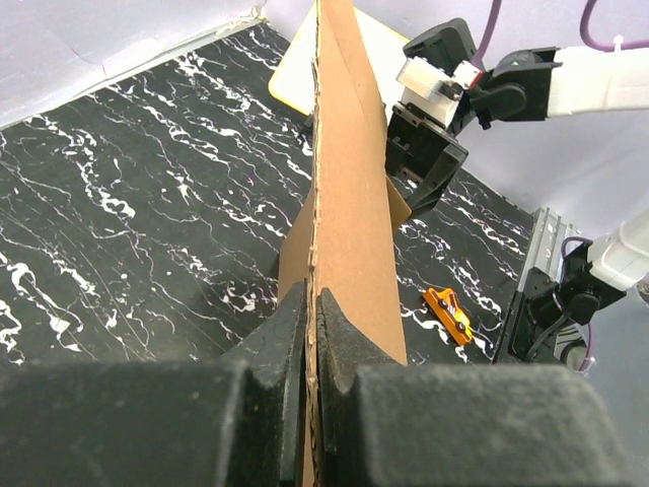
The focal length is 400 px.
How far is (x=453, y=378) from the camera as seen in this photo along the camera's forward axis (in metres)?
0.033

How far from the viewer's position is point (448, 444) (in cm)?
2.9

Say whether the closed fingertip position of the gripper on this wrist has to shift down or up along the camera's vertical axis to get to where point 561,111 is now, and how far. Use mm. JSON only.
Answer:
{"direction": "up", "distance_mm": 158}

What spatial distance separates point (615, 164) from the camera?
2.348ft

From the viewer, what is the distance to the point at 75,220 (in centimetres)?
46.6

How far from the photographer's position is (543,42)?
25.99 inches

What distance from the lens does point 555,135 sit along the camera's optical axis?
72.8 cm

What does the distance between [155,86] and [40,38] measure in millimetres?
161

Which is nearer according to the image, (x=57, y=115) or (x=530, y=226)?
(x=57, y=115)

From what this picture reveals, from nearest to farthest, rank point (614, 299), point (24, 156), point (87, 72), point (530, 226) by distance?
point (24, 156)
point (614, 299)
point (87, 72)
point (530, 226)

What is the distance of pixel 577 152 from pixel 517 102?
0.422m

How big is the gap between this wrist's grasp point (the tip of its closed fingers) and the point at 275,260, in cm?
38.8

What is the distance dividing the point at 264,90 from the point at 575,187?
0.628m

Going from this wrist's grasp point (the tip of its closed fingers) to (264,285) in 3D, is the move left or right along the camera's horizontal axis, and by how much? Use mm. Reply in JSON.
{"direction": "left", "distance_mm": 65}

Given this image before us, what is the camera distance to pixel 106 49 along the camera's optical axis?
23.35 inches

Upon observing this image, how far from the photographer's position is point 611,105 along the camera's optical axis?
387 mm

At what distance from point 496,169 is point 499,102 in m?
0.431

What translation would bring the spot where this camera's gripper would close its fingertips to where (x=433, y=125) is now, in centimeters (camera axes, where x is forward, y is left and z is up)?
(26.2, -12.2, 14.4)

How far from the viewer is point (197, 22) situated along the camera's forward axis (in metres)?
0.728

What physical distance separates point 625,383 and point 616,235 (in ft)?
0.970

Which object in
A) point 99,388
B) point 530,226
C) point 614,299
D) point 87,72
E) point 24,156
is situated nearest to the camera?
point 99,388

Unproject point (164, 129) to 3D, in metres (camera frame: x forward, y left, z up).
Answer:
(0.588, 0.227, 0.174)

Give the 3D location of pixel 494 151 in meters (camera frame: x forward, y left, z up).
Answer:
(0.795, -0.356, 0.190)

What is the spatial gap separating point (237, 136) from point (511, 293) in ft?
1.697

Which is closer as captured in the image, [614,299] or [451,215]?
[614,299]

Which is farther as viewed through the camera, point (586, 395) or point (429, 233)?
point (429, 233)

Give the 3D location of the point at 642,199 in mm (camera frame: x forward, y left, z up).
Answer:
(731, -606, 87)
